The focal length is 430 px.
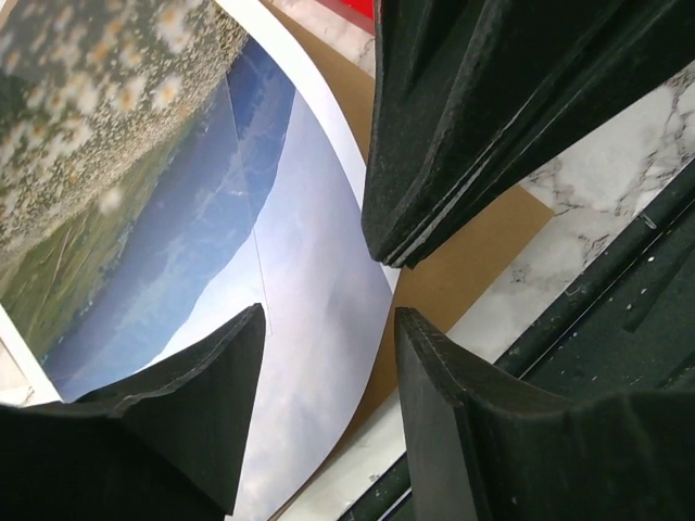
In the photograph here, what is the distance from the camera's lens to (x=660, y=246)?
187mm

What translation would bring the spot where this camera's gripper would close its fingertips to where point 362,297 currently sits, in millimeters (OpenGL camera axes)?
(13, 2, -78)

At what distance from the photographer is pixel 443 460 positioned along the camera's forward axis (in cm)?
8.6

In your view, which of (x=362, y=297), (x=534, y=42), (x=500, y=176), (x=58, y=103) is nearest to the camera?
(x=534, y=42)

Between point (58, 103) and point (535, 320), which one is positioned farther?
point (58, 103)

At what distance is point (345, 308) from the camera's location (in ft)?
0.755

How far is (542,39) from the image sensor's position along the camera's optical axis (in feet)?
0.211

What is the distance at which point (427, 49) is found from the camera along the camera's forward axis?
3.48 inches

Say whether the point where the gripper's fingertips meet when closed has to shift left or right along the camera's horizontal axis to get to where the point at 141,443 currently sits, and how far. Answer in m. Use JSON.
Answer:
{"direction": "left", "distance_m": 0.026}

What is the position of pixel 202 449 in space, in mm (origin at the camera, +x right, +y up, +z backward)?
(-32, -40, -91)

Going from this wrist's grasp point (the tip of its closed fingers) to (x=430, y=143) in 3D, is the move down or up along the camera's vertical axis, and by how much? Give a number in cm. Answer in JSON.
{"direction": "up", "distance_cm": 4.4}

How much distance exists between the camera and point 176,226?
26.6cm

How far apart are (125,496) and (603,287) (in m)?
0.201

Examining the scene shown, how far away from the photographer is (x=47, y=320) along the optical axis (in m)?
0.304

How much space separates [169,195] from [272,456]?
0.170 meters

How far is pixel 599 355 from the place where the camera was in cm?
19.3

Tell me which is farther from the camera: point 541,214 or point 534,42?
point 541,214

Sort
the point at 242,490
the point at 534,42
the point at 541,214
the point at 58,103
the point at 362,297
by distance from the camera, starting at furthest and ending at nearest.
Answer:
the point at 58,103
the point at 242,490
the point at 362,297
the point at 541,214
the point at 534,42

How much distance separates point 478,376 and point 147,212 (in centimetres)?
25.2

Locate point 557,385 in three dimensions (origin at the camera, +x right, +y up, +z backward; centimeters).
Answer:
(9.8, -5.7, -19.9)

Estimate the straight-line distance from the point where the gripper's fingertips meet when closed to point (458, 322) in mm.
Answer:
88

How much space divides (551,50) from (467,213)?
3.9 centimetres

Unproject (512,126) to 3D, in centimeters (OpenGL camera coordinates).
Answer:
(3.0, 2.6, -7.8)

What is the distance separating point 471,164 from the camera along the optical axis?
3.33 inches

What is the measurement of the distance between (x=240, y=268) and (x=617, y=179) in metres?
0.200

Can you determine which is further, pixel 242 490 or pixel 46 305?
pixel 46 305

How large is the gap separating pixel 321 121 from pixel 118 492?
0.685ft
